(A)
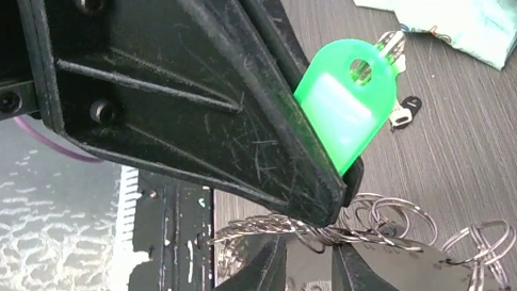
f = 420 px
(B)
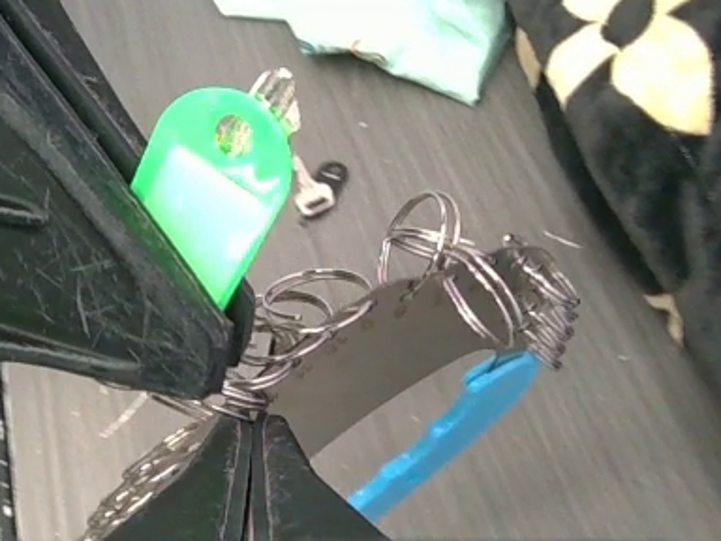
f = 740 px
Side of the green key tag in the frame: left.
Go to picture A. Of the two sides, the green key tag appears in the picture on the right.
